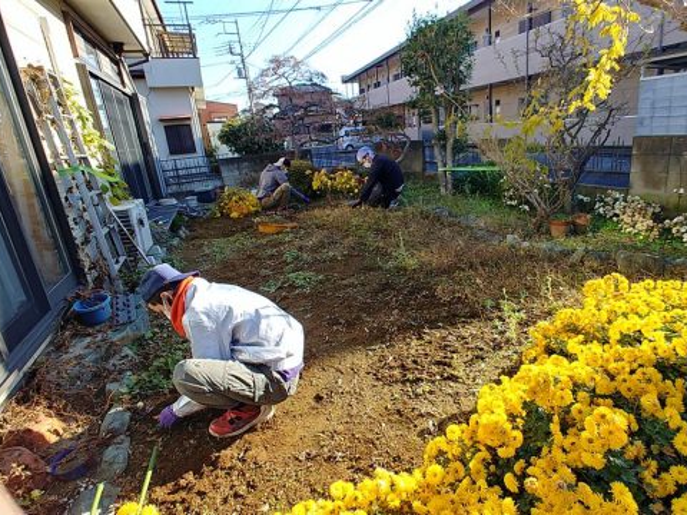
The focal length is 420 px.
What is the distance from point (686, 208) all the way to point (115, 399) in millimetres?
5486

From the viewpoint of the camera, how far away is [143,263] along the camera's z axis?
5043 millimetres

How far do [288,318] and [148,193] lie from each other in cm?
733

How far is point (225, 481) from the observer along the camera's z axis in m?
2.04

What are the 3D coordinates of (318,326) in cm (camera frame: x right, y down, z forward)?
(-19, 56, 343)

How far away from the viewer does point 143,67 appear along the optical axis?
14584 mm

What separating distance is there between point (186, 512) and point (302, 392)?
0.88 meters

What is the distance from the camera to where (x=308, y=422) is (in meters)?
2.35

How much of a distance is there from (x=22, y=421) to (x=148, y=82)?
1513cm

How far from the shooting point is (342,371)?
2763 millimetres

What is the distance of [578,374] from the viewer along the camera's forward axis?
1.53 metres

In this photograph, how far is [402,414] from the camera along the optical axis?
228cm

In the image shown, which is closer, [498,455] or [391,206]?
[498,455]

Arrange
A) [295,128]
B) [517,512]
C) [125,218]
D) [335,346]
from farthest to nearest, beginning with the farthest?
1. [295,128]
2. [125,218]
3. [335,346]
4. [517,512]

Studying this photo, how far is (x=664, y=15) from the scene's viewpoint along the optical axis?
2443 millimetres

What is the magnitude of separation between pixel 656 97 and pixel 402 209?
5.68 metres

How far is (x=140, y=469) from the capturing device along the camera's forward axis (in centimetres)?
218

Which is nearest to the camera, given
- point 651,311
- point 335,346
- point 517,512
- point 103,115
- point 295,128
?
point 517,512

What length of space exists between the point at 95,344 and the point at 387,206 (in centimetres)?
496

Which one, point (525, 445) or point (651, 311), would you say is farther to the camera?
point (651, 311)

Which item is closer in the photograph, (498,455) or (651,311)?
(498,455)

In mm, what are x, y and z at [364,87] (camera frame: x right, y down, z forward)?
(1660, -12733, 31811)

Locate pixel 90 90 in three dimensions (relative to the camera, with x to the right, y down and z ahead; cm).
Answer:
(-324, -217, 590)
